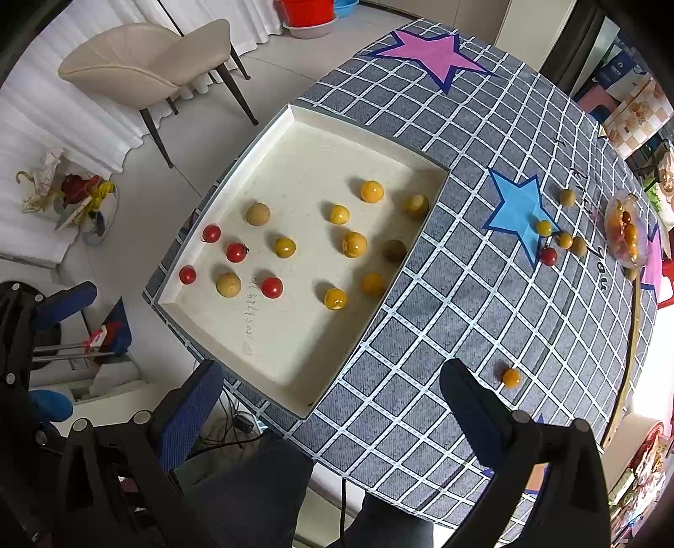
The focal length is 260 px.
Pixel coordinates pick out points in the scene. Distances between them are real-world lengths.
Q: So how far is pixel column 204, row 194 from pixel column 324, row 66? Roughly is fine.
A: Somewhere around 87 centimeters.
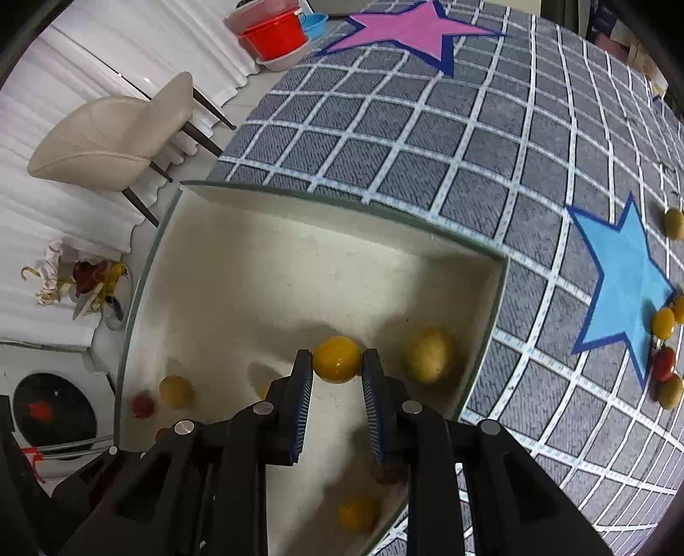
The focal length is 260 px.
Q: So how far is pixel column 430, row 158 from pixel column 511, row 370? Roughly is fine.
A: Somewhere around 13 centimeters.
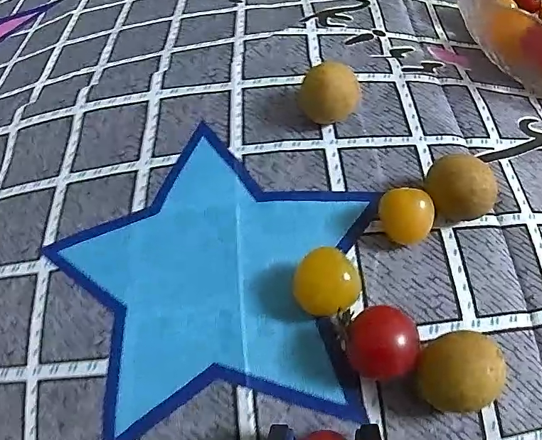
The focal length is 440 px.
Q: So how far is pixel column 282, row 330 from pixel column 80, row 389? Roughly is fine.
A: Somewhere around 7 centimeters.
